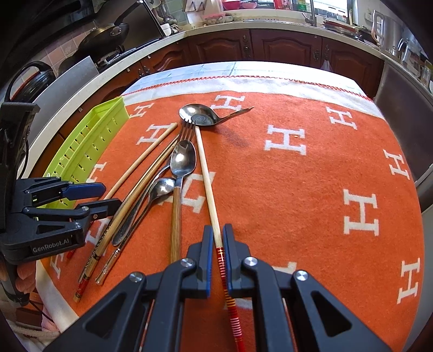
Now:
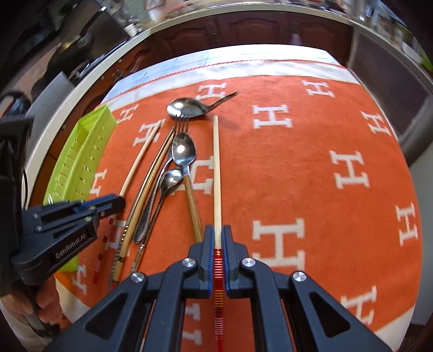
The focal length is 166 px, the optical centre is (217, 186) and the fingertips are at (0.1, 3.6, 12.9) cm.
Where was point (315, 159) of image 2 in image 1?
[325, 196]
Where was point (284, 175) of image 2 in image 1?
[286, 209]
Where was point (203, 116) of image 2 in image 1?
[213, 127]
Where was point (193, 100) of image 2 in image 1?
[207, 108]
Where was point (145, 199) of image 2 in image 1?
[133, 201]
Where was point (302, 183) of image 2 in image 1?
[304, 222]
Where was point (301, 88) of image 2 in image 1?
[323, 115]
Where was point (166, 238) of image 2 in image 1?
[143, 247]
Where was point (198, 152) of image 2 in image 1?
[197, 164]
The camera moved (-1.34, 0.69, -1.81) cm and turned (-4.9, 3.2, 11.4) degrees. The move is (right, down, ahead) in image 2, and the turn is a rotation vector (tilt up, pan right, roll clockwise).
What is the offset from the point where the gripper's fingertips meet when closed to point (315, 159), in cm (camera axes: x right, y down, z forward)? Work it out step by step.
Same point in image 1: (325, 196)
Lens distortion: too large to triangulate
Depth ≈ 15.0 cm
Right of the camera ≈ 10.3 cm
Down from the camera ≈ -2.8 cm
Offset = (right, down, depth) - fingertips = (10.3, -2.8, 15.0) - (0.1, 3.6, 12.9) = (10.2, -6.4, 2.1) cm
Would closing now pinch that exact spot? no
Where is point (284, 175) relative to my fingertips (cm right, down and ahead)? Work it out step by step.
Same point in image 1: (286, 209)
Lens distortion: small
Corrected for the turn = (286, 209) rotated by (4.9, -3.2, -11.4) degrees = (277, 182)
Parallax in x = 277 - 284 = -7 px, too small to triangulate
Depth ≈ 15.1 cm
Right of the camera ≈ 6.6 cm
Down from the camera ≈ -1.1 cm
Offset = (right, down, depth) - fingertips = (6.6, -1.1, 15.1) - (0.1, 3.6, 12.9) = (6.5, -4.7, 2.2) cm
Would closing now pinch that exact spot? no
